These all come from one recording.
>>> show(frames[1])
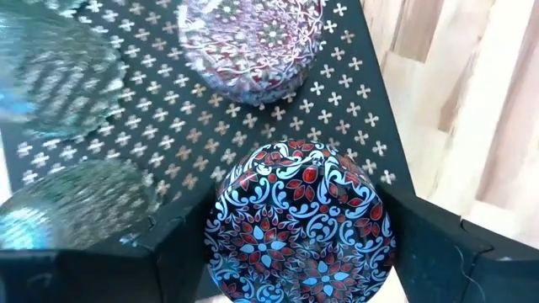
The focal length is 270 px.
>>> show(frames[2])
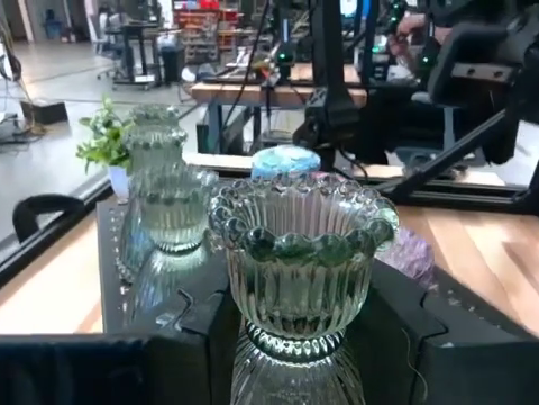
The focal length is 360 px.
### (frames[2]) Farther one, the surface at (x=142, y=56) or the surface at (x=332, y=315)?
the surface at (x=142, y=56)

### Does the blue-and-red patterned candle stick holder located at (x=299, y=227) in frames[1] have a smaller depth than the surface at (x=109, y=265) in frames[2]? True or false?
true

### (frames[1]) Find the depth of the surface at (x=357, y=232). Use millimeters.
approx. 80 mm

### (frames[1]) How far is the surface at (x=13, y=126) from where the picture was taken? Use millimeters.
approx. 142 mm

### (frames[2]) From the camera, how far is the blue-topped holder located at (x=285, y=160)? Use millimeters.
approx. 328 mm

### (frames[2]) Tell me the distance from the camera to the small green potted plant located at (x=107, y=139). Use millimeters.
approx. 567 mm

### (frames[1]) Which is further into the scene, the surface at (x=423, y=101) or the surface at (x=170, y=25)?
the surface at (x=423, y=101)

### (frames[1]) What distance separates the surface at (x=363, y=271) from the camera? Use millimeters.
approx. 83 mm

